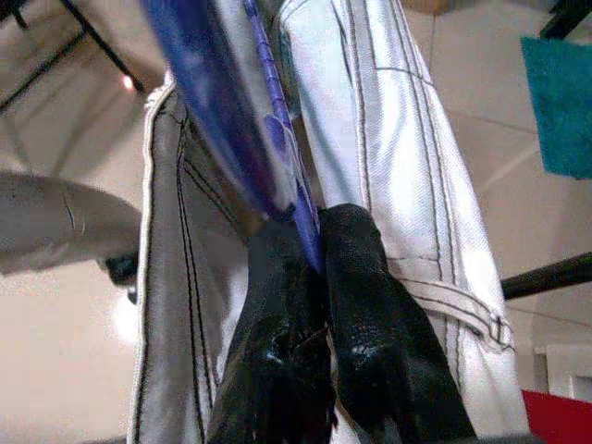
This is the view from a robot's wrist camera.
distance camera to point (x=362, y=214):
3in.
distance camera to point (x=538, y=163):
41in.
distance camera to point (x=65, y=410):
32in.
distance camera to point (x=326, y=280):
3in.
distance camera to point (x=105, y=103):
39in.
